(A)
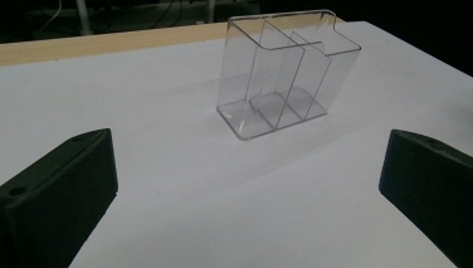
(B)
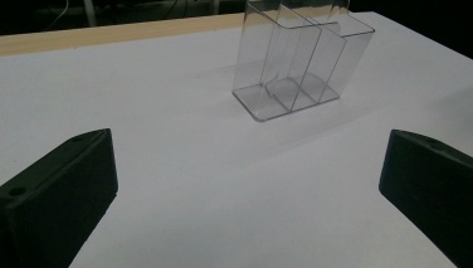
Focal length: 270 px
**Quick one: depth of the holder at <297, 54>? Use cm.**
24.5cm

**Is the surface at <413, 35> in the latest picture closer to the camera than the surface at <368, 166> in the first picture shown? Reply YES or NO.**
NO

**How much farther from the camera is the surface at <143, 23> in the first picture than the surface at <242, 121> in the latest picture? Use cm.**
149.7cm

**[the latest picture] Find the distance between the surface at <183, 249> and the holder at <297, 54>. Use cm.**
18.5cm

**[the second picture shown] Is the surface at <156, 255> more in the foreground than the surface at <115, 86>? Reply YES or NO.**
YES

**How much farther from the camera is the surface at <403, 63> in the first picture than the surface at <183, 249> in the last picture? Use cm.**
29.0cm

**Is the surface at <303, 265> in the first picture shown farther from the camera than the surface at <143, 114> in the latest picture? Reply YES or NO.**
NO

